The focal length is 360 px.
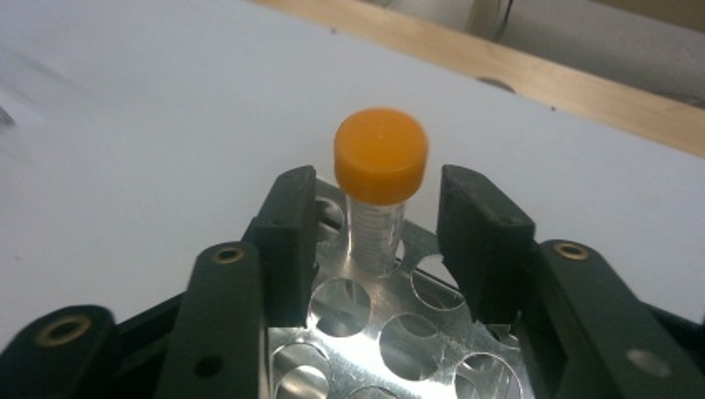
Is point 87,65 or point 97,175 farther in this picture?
point 87,65

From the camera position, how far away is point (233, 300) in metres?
0.06

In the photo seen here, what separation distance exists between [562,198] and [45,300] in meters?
0.30

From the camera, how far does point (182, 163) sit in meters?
0.23

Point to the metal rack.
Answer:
(399, 331)

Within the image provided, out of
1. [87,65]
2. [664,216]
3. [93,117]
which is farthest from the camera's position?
[87,65]

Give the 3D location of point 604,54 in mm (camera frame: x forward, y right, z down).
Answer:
(1591, 1119, -645)

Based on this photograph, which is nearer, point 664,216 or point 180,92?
point 664,216

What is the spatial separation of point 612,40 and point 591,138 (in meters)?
1.86

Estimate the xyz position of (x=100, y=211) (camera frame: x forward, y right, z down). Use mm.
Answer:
(211, -148, 7)

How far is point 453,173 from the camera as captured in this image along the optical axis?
0.10 metres

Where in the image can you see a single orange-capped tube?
[381,153]

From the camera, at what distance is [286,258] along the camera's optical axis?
7.7 cm

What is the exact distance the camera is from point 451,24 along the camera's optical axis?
1.69 m

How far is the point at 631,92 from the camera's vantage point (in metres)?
0.34

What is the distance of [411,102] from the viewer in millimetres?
282

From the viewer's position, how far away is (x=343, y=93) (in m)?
0.28

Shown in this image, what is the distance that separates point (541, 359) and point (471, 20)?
160.9 centimetres

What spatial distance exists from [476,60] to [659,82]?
165.3cm
